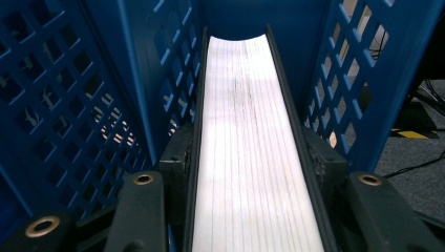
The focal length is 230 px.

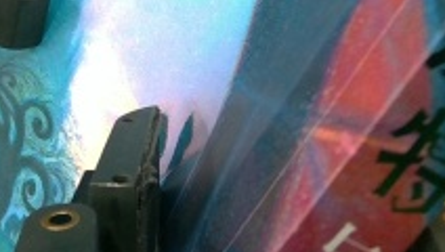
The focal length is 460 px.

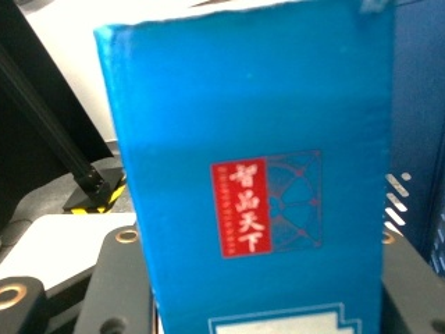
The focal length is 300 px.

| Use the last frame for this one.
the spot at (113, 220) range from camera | 50.4 cm |
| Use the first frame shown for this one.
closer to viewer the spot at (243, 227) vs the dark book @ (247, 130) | the spot at (243, 227) |
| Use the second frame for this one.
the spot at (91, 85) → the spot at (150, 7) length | 3.2 cm |
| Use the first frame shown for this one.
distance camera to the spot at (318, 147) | 7.9 cm |
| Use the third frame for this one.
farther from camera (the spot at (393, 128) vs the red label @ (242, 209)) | the spot at (393, 128) |
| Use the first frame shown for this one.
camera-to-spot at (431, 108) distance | 118.5 cm |
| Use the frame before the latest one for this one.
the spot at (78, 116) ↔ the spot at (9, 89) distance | 3.7 cm |
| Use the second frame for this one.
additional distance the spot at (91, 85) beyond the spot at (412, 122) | 9.2 cm |
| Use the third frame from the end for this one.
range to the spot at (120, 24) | 16.4 cm |
